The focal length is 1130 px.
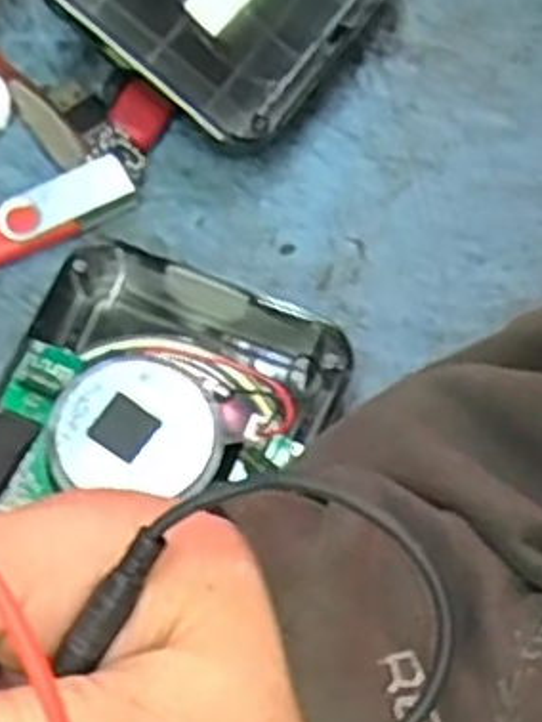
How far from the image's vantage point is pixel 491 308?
0.376 metres

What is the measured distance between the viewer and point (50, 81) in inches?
16.08

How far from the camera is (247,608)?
21.4 centimetres

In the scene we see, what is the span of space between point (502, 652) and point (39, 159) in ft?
0.813

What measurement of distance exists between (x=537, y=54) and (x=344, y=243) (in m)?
0.107

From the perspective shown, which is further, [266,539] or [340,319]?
[340,319]

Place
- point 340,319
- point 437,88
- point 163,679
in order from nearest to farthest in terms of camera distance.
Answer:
point 163,679, point 340,319, point 437,88

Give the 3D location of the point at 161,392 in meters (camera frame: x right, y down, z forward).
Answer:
(-0.031, 0.009, 0.317)

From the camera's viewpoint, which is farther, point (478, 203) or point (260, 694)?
point (478, 203)

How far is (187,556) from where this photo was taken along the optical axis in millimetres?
218

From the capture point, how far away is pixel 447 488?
243 millimetres

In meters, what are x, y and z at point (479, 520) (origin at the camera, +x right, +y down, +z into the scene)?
(0.044, 0.033, 0.236)

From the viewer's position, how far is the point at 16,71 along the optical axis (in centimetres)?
40.4

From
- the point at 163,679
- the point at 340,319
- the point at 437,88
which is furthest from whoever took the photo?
the point at 437,88

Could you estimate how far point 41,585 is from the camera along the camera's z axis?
211mm

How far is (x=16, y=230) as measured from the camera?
1.224 ft

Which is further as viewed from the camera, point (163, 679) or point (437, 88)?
point (437, 88)

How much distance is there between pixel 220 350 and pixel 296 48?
11.8 cm

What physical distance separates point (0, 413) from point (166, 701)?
0.149m

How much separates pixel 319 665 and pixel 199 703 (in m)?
0.024

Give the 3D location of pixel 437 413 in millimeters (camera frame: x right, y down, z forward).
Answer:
(39, 12, 265)

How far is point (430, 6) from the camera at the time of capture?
1.395 ft

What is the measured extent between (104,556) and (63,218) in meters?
0.186
